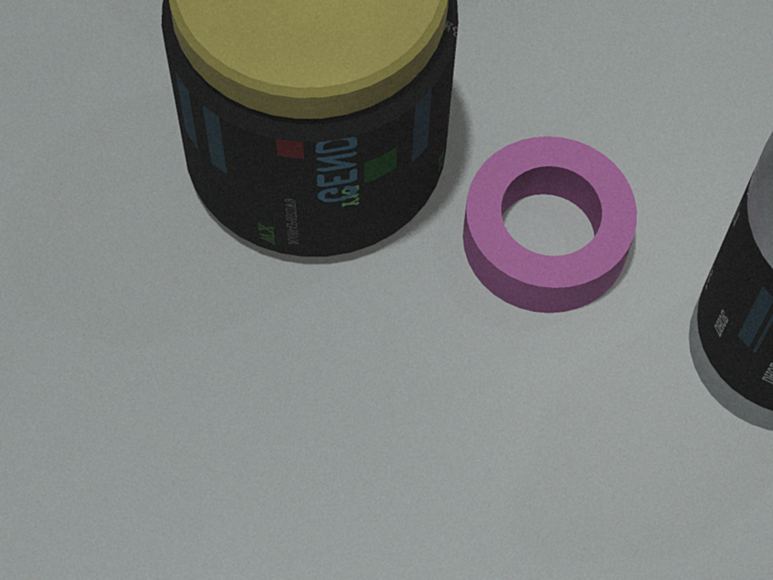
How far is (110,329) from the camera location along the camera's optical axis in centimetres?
53.6

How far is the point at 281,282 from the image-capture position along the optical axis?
544 millimetres

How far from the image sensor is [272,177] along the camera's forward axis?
0.497 m

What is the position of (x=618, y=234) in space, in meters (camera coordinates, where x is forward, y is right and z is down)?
(0.532, 0.073, -0.017)

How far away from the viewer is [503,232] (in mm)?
531

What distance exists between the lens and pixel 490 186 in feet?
1.765

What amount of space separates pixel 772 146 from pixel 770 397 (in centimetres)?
9.2

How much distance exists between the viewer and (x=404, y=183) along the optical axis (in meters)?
0.519

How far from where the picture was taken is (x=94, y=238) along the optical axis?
0.549 meters

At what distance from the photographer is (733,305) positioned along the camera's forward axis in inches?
19.03

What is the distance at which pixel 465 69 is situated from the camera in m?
0.579

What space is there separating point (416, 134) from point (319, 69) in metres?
0.047

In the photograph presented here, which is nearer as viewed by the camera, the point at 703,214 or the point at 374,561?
the point at 374,561

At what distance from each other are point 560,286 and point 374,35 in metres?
0.106

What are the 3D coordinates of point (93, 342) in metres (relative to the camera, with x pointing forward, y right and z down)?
(0.534, -0.092, 0.017)

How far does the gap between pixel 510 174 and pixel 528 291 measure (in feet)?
0.129

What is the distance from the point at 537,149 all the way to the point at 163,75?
131 millimetres

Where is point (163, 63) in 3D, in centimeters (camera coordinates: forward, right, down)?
(57.8, -7.6, -7.7)

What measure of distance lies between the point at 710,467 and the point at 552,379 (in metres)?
0.055

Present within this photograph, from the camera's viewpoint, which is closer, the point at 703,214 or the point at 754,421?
the point at 754,421
